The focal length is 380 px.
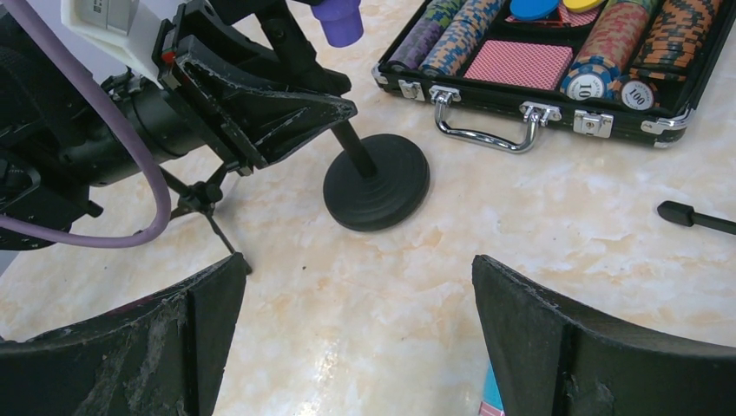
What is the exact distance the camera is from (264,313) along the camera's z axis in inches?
14.51

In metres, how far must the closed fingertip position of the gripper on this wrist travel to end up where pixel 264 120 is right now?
0.159

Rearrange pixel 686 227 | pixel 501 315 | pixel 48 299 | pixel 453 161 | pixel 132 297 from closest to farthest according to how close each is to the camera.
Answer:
pixel 501 315 < pixel 686 227 < pixel 453 161 < pixel 132 297 < pixel 48 299

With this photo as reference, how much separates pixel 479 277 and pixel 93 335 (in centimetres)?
11.7

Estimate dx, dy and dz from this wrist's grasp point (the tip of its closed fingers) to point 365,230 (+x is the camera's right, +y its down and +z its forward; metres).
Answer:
(0.002, -0.002, 0.211)

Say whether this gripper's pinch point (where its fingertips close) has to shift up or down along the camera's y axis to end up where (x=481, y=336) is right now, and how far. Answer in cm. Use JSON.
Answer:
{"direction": "down", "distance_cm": 7.5}

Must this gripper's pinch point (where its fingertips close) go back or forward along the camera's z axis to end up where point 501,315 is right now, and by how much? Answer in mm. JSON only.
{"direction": "back", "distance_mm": 32}

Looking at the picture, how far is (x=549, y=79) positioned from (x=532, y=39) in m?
0.077

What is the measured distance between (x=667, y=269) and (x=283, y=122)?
0.945 ft

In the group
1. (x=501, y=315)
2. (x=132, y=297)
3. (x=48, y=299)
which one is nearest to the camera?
(x=501, y=315)

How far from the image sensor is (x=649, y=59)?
0.300 metres

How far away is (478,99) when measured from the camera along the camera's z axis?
361mm

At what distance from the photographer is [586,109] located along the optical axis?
0.299m

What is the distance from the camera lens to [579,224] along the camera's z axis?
295 mm

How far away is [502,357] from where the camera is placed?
0.383 feet

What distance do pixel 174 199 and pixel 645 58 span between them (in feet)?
1.805

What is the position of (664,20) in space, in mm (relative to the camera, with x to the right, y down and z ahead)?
(249, -160, 312)

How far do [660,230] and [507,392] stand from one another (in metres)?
0.236

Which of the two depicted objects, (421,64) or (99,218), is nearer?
(421,64)

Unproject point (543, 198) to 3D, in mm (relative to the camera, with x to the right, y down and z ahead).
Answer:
(149, -11, 317)

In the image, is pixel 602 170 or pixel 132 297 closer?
pixel 602 170

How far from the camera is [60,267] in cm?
54.7

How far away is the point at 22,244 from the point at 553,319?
0.341 metres

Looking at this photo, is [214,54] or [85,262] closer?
[214,54]

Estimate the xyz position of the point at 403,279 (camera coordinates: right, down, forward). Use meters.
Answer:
(0.030, 0.061, 0.330)

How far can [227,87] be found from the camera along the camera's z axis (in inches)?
9.25

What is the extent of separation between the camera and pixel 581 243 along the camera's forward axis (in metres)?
0.288
